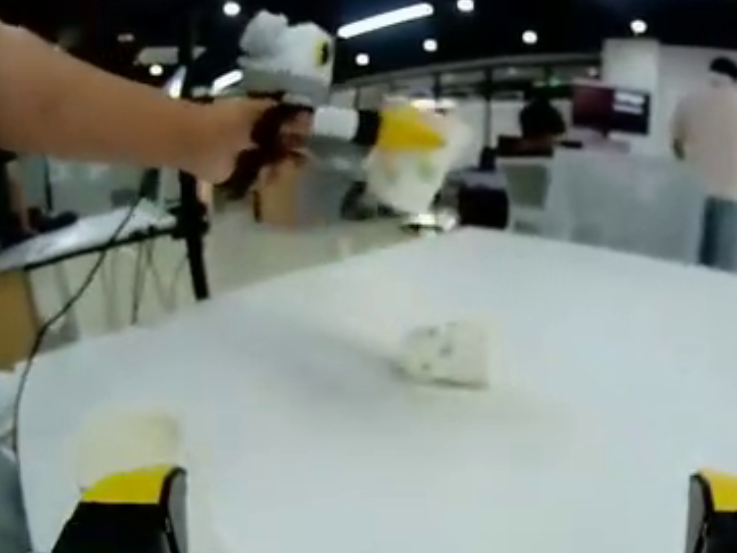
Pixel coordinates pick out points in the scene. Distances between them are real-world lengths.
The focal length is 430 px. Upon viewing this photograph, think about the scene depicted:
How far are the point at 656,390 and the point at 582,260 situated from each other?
57.8 cm

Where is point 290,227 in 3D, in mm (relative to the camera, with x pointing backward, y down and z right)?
(-5534, -631, -1011)

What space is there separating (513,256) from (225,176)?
0.749 meters

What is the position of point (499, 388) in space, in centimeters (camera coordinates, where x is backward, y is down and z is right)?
(-42.0, 11.6, 13.3)

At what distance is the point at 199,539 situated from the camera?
0.244m

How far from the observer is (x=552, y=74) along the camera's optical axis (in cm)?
491.2

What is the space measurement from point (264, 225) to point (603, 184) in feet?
17.070

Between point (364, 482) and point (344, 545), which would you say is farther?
point (364, 482)

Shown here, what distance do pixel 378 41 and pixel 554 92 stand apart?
8.628 feet

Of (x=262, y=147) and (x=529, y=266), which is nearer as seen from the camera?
(x=262, y=147)

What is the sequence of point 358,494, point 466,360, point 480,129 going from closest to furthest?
1. point 358,494
2. point 466,360
3. point 480,129

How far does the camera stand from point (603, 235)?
1020mm

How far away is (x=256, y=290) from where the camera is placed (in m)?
0.768

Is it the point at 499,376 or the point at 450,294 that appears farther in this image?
the point at 450,294

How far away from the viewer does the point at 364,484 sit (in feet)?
0.990

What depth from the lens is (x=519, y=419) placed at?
36.4 centimetres

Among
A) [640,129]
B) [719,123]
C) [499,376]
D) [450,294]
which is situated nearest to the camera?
[499,376]

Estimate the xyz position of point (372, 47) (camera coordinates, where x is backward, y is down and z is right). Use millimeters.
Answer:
(-5764, -3366, -37)

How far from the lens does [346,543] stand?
9.65 inches

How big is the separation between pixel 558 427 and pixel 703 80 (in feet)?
17.142

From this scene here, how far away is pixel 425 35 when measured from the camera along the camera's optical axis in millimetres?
5459

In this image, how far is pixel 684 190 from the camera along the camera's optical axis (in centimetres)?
85.4

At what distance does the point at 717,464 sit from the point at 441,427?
9.96 inches
